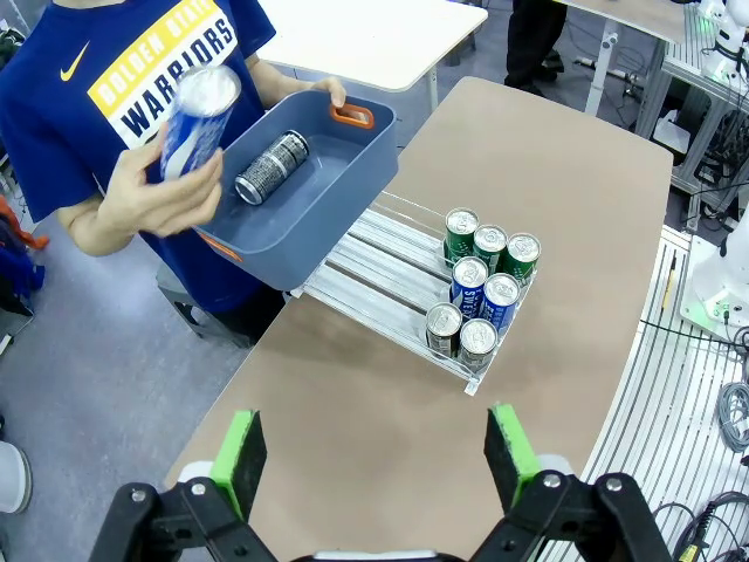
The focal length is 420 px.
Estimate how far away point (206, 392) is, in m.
1.665
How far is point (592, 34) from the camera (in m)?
2.536
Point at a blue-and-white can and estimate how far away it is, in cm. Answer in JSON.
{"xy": [500, 287], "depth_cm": 57.7}
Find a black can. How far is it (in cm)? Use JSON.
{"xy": [255, 184], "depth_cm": 54.8}
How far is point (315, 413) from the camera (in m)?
0.674
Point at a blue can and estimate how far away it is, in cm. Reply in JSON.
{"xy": [208, 90], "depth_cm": 30.4}
